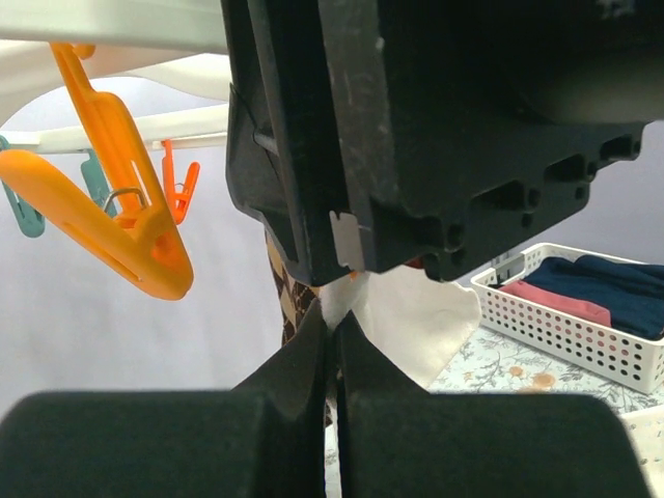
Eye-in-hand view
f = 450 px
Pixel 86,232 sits 11 cm from the camera.
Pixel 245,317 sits 61 cm from the camera.
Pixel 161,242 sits 13 cm from the camera.
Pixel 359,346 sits 10 cm from the camera.
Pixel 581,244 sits 80 cm from the camera.
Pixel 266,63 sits 7 cm from the camera.
